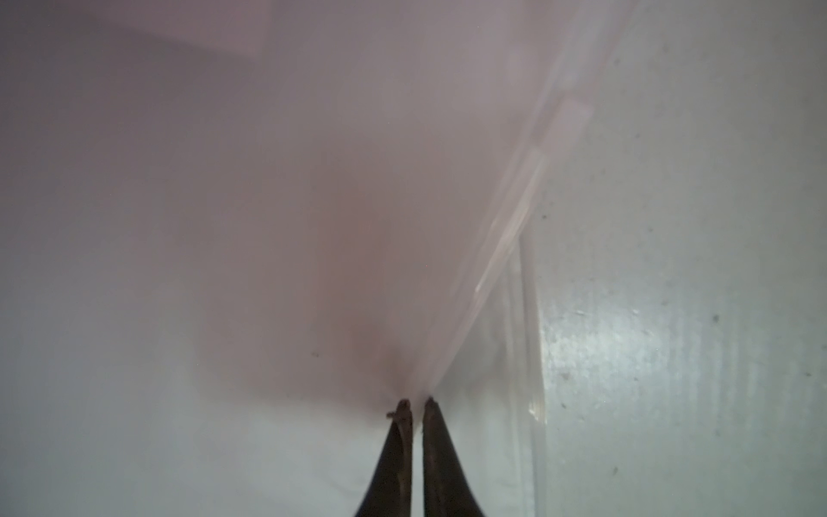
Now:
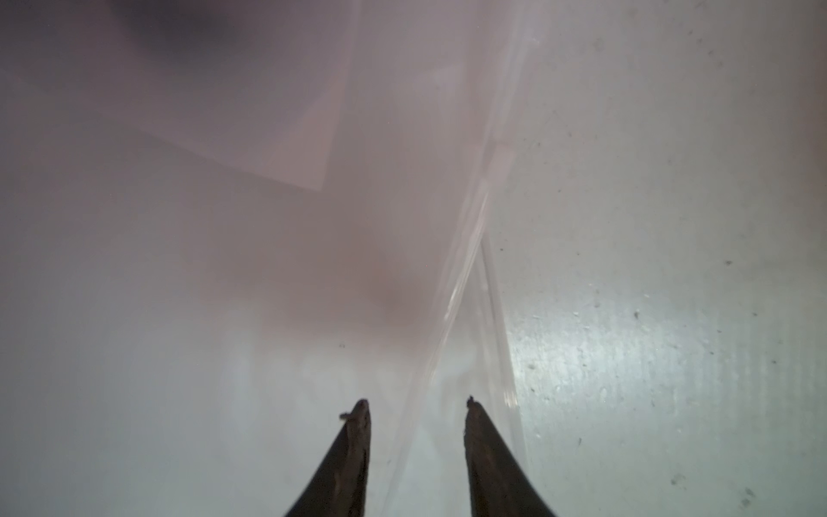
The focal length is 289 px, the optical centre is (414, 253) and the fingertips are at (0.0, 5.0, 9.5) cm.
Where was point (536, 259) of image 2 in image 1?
[592, 233]
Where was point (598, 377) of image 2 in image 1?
[652, 395]
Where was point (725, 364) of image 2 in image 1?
[821, 389]
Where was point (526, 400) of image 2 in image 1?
[554, 418]
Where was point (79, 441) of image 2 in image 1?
out of view
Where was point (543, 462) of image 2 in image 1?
[565, 492]
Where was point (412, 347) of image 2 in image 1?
[419, 347]
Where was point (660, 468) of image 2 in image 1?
[711, 508]
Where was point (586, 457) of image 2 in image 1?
[621, 490]
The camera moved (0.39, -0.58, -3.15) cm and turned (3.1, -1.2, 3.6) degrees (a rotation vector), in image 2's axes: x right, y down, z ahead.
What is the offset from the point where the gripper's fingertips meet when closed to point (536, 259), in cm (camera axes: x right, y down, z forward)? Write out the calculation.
In image 1: (592, 233)
Lens distortion: small
Corrected for the turn = (592, 233) rotated by (-3.1, 1.2, -3.6) degrees = (599, 237)
Shift in x = 599 - 536 = 63 px
Pixels from centre = 599 - 414 = 185 px
Depth = (focal length * move right - pixels from centre * move ahead) / shift = (289 * 0.39 - 185 * (-3.15)) / 63 = (112.71 - (-582.75)) / 63 = 695.46 / 63 = 11.0 cm
Right of the camera = (x - centre x) * depth / focal length = (536 - 414) * 11.0 / 289 = 4.6 cm
Down from the camera = (y - centre y) * depth / focal length = (259 - 253) * 11.0 / 289 = 0.2 cm
From the fingertips = (right, down, depth) - fingertips = (4.6, 0.2, 11.0) - (0.0, 5.0, 9.5) = (4.6, -4.8, 1.5) cm
Would the fingertips close on that exact spot? no
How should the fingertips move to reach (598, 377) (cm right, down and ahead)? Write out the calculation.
In image 1: (652, 395)
Lens distortion: small
Corrected for the turn = (652, 395) rotated by (-3.1, 1.2, -3.6) degrees = (679, 401)
Shift in x = 679 - 598 = 81 px
Pixels from centre = 679 - 414 = 265 px
Depth = (focal length * move right - pixels from centre * move ahead) / shift = (289 * 0.39 - 265 * (-3.15)) / 81 = (112.71 - (-834.75)) / 81 = 947.46 / 81 = 11.7 cm
Right of the camera ≈ 7.5 cm
Down from the camera ≈ 4.7 cm
From the fingertips = (right, down, depth) - fingertips = (7.5, 4.7, 11.7) - (0.0, 5.0, 9.5) = (7.5, -0.3, 2.2) cm
Would the fingertips close on that exact spot? no
